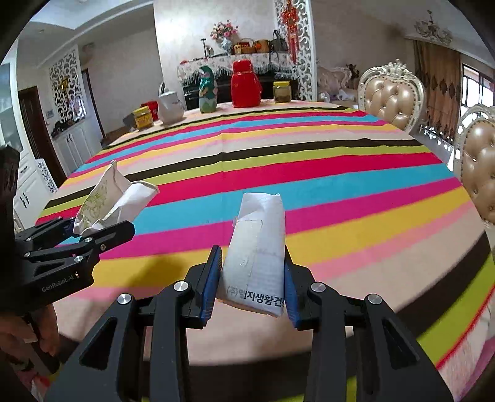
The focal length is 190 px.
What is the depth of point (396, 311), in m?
0.120
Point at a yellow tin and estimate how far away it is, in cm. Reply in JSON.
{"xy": [143, 117], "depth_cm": 73.5}
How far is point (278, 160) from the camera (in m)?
0.365
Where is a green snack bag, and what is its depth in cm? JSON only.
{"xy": [207, 91], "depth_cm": 74.0}
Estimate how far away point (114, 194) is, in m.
0.154
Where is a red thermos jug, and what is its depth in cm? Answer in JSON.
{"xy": [245, 85], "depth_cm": 74.1}
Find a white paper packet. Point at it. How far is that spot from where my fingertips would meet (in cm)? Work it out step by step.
Where the fingertips would meet: pixel (251, 256), depth ≈ 12.9 cm
White paper packet: pixel (258, 247), depth ≈ 10.1 cm
Ahead = object depth − fingertip depth = 10.1 − 12.9 = -2.8 cm
Right of the fingertips ≈ 0.3 cm
Down from the fingertips ≈ -1.3 cm
Distance = √(ahead² + right² + down²) = √((-2.8)² + 0.3² + (-1.3)²) = 3.1 cm
